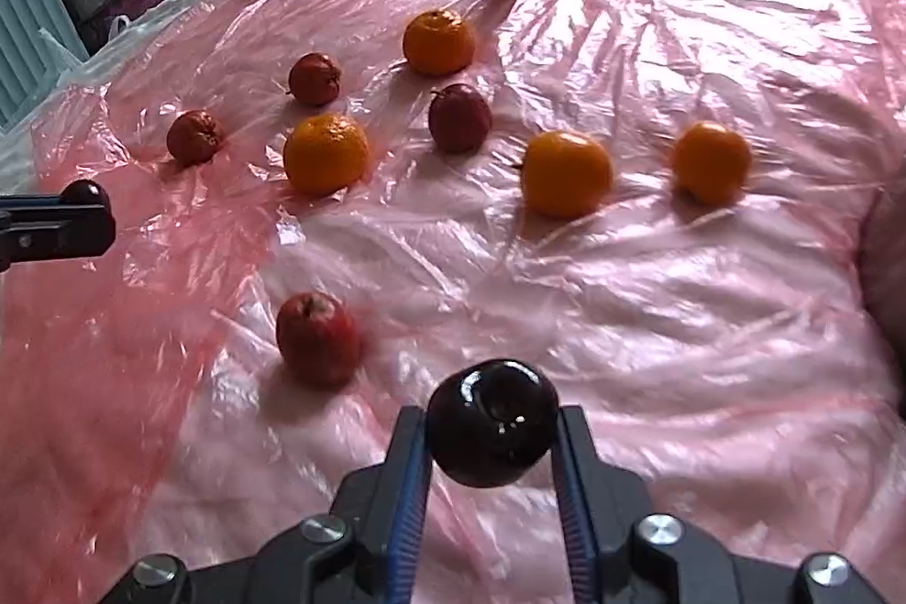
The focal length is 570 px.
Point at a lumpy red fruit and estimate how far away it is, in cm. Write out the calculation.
Location: (460, 118)
Edge pixels: (460, 83), (460, 153)
Size in the image = 153 - 83 = 70 px
Actual size: about 3.5 cm
Depth = focal length * actual size / size in the image = 570 * 3.5 / 70 = 28.5 cm
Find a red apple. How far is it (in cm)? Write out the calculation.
Location: (318, 338)
Edge pixels: (318, 292), (318, 387)
Size in the image = 387 - 292 = 95 px
Actual size: about 3.3 cm
Depth = focal length * actual size / size in the image = 570 * 3.3 / 95 = 19.8 cm
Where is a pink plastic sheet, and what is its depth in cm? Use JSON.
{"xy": [721, 355], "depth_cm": 18.8}
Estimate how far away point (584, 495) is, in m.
0.090
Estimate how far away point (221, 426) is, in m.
0.181
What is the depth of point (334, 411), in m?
0.184
